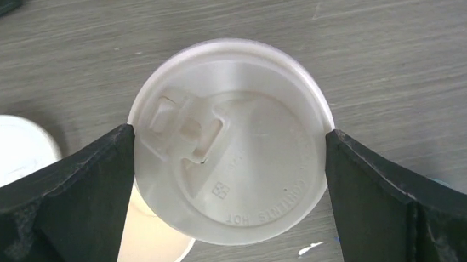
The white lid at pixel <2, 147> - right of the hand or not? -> no
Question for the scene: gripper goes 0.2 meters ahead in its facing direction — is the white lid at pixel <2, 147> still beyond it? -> no
